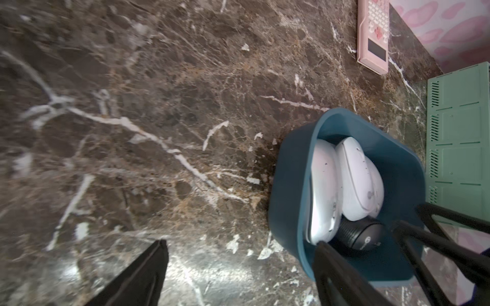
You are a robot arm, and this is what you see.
tool tip to the white mouse at pixel (359,200): 7 in
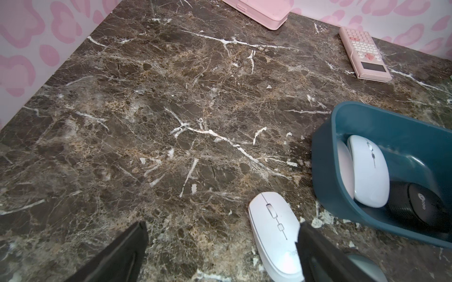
tool tip to the white mouse at pixel (369,162): 11 in
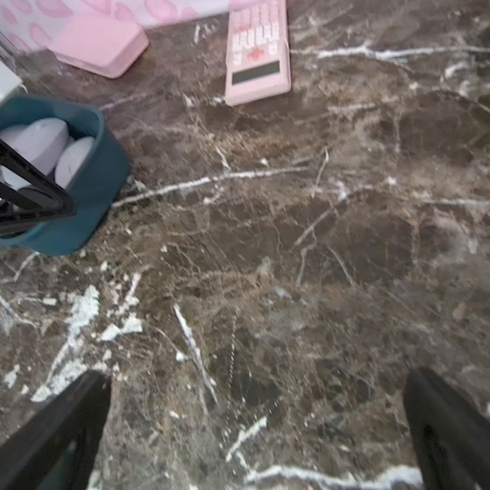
tool tip to the dark teal storage box at pixel (59,237): 12 in
